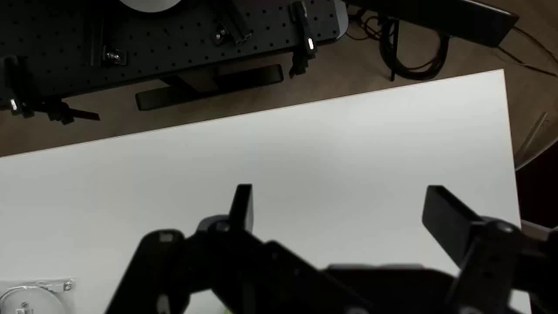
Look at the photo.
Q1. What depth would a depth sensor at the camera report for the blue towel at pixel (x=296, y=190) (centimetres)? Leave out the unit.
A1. No blue towel visible

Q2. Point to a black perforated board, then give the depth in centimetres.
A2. (x=152, y=47), 59.2 cm

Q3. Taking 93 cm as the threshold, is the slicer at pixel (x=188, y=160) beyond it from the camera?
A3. No slicer in view

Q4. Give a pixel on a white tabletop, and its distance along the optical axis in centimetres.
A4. (x=349, y=153), 65.4 cm

